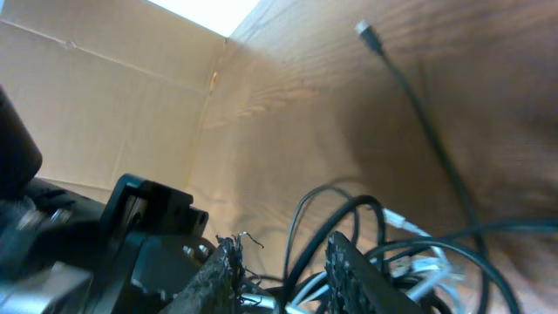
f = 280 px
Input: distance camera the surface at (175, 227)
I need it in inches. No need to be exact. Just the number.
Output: 7
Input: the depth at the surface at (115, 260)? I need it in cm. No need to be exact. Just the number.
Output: 13
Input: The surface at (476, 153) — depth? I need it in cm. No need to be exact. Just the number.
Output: 18
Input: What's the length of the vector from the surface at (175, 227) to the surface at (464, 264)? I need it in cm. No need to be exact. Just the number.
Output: 18
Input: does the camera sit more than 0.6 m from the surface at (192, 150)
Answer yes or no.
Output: Yes
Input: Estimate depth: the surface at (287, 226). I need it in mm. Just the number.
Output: 359
